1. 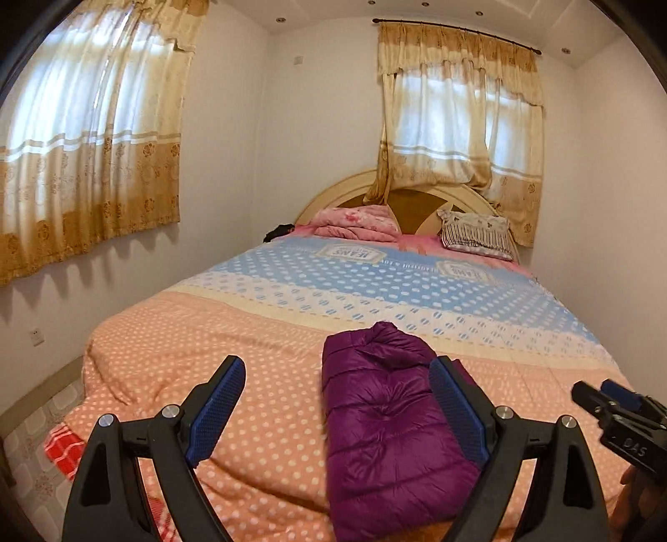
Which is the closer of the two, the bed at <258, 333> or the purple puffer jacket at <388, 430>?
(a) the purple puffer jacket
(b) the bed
(a)
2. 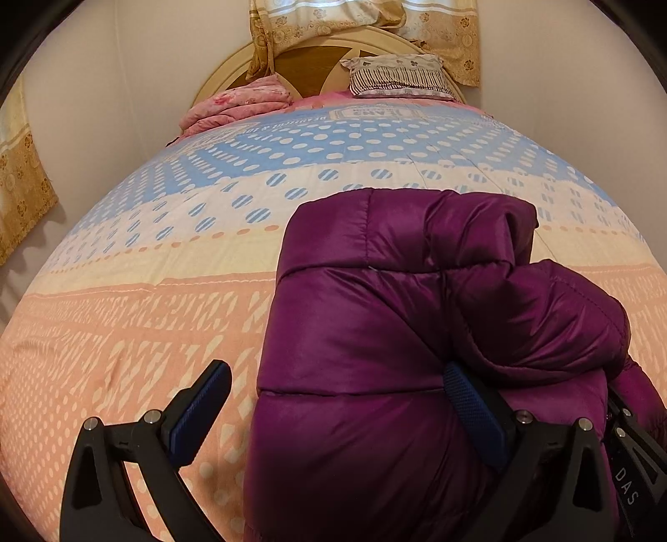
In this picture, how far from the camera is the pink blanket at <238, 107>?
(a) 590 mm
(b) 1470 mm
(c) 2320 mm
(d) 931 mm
(d)
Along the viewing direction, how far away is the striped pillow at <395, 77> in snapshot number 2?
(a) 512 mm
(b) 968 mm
(b)
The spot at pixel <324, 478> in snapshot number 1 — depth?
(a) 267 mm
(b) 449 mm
(a)
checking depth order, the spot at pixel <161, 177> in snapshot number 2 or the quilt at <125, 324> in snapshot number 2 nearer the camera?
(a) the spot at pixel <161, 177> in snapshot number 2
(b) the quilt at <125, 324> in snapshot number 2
(b)
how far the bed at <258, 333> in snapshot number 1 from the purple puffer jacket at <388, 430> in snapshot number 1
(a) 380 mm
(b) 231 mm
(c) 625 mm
(a)
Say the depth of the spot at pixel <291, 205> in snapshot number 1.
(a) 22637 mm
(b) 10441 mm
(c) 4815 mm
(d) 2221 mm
(d)
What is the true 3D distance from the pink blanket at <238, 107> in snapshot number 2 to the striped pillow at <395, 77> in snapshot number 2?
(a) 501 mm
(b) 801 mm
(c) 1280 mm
(b)
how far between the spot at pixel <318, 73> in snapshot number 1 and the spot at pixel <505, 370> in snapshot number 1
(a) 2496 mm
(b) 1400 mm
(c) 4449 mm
(a)
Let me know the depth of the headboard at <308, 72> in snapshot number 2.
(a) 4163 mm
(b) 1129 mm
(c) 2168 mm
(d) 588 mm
(b)
